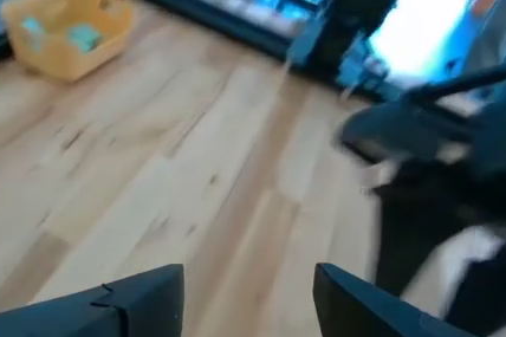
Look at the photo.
- the yellow tray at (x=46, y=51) lateral position vs fingertips: left 20.4 cm
- the yellow tray vertical offset from gripper line, tool frame: up 8.4 cm
